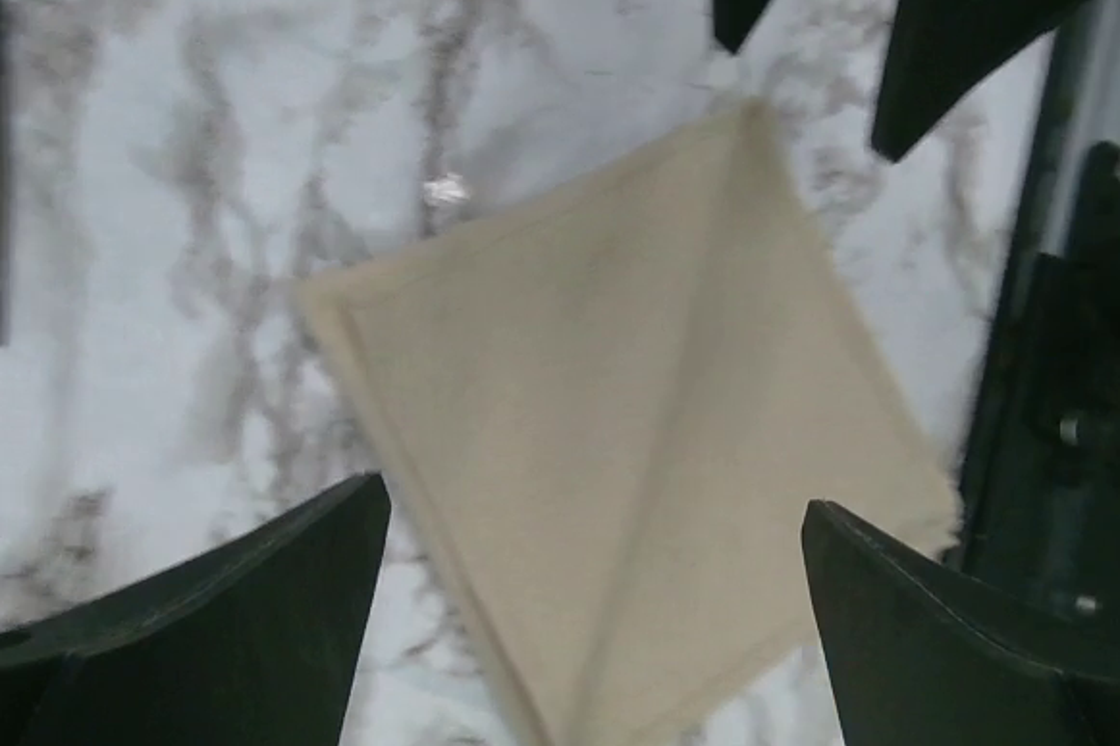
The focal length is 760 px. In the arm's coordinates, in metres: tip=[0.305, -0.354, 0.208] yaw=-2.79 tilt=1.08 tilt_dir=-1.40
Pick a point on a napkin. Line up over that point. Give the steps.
Napkin: pixel (610, 384)
Where the gripper would land: (470, 540)
Error right in the picture ≈ 0.062 m
Error up in the picture ≈ 0.073 m
Picture right, in the arm's axes = (cos(yaw), sin(yaw)) = (cos(-2.79), sin(-2.79)) = (-0.939, -0.344)
Picture up, in the arm's axes = (-sin(yaw), cos(yaw)) = (0.344, -0.939)
Move = error right × picture right + error up × picture up = 0.062 × (-0.939, -0.344) + 0.073 × (0.344, -0.939) = (-0.033, -0.090) m
Goal = tip + move = (0.305, -0.354) + (-0.033, -0.090) = (0.272, -0.444) m
Length of the move = √((-0.033)² + (-0.090)²) = 0.096 m
Lined up to begin with (within 0.02 m)? 0.096 ≥ 0.02, so no
